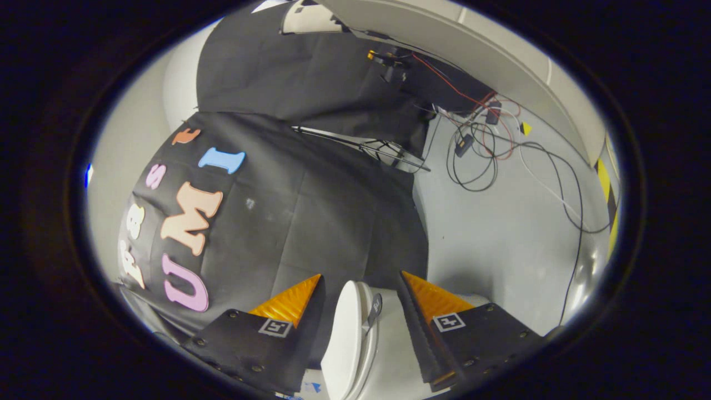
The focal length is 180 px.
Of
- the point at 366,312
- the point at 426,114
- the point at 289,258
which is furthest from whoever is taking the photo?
the point at 426,114

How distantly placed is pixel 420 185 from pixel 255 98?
1.436m

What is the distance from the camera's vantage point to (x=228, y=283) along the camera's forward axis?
1.990ft

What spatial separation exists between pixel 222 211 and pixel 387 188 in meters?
0.986

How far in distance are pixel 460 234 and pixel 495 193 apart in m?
0.274

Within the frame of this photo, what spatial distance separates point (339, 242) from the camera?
867 mm

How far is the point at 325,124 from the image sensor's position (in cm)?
116.7

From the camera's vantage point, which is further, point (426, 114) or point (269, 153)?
point (426, 114)

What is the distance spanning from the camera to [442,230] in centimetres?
86.8

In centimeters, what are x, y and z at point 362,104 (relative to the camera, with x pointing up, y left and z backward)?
(77.1, -2.5, -101.2)

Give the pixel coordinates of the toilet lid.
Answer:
(345, 339)

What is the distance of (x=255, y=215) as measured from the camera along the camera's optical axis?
79.3cm

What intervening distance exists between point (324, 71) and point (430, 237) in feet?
4.348

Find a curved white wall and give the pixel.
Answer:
(500,55)

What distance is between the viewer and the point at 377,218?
99.6cm

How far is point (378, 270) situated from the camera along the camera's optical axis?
2.839 ft

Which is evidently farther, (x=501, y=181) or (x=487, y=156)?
(x=487, y=156)

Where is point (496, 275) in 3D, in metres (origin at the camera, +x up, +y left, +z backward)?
(-0.264, -0.466, -0.443)

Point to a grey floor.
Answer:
(500, 233)

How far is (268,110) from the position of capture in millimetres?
1013
